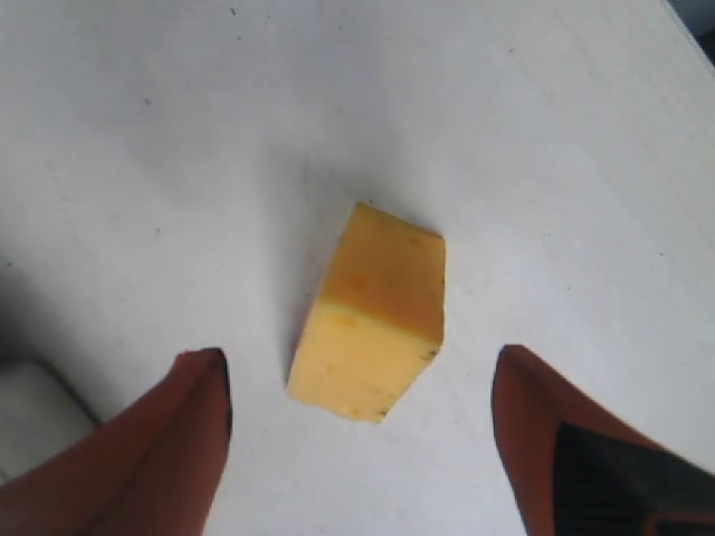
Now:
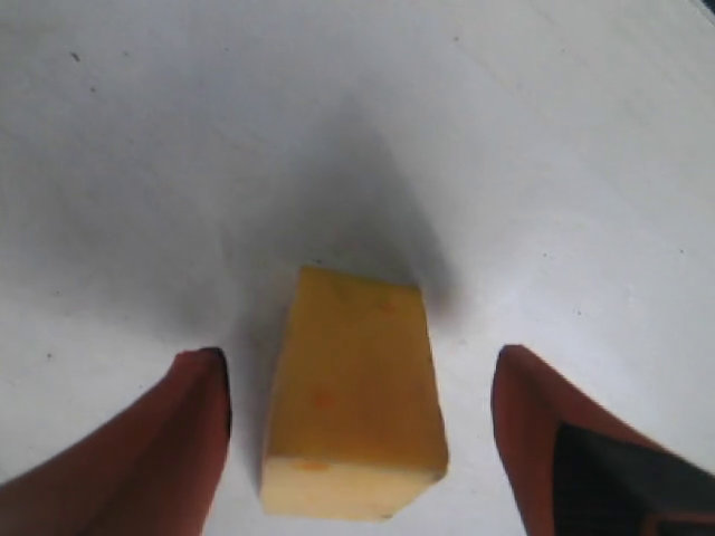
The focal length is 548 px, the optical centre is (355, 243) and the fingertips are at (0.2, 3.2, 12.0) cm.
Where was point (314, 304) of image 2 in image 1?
[363, 227]
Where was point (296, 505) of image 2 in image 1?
[318, 377]
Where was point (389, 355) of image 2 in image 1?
[412, 270]
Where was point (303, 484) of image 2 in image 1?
[332, 342]
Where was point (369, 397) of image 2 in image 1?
[393, 290]
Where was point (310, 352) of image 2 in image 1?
[355, 254]
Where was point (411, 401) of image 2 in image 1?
[424, 300]
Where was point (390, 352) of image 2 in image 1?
[414, 268]
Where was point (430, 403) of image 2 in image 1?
[437, 305]
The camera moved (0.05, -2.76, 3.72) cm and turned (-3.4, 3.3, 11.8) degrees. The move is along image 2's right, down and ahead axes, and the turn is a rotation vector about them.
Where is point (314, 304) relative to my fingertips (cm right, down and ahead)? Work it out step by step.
Same point in image 1: (363, 227)
Lens distortion: small
With the camera's turn undone = (363, 227) rotated by (3.4, -3.3, -11.8) degrees = (325, 196)
Shift in y = 196 - 304 = -108 px
Pixels from centre = 196 - 243 = -47 px
Depth = (focal length * move down - pixels from centre * move ahead) / shift = (548 * (-2.76) - (-47) * 3.72) / (-108) = (-1512.48 - (-174.84)) / (-108) = -1337.64 / (-108) = 12.4 cm
Right of the camera = (x - centre x) * depth / focal length = (314 - 355) * 12.4 / 548 = -0.9 cm
Down from the camera = (y - centre y) * depth / focal length = (304 - 243) * 12.4 / 548 = 1.4 cm
Offset = (right, down, depth) - fingertips = (-0.9, 1.4, 12.4) - (0.2, 3.2, 12.0) = (-1.1, -1.8, 0.4) cm
Between the fingers? maybe
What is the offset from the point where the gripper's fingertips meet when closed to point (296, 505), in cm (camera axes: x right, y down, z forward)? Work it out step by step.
Same point in image 1: (318, 377)
Lens distortion: small
With the camera's turn undone = (318, 377) rotated by (3.4, -3.3, -11.8) degrees = (312, 352)
Shift in y = 352 - 505 = -153 px
Pixels from centre = 352 - 243 = 109 px
Depth = (focal length * move down - pixels from centre * move ahead) / shift = (548 * (-2.76) - 109 * 3.72) / (-153) = (-1512.48 - 405.48) / (-153) = -1917.96 / (-153) = 12.5 cm
Right of the camera = (x - centre x) * depth / focal length = (296 - 355) * 12.5 / 548 = -1.3 cm
Down from the camera = (y - centre y) * depth / focal length = (505 - 243) * 12.5 / 548 = 6.0 cm
Offset = (right, down, depth) - fingertips = (-1.3, 6.0, 12.5) - (0.2, 3.2, 12.0) = (-1.5, 2.8, 0.5) cm
Between the fingers? no
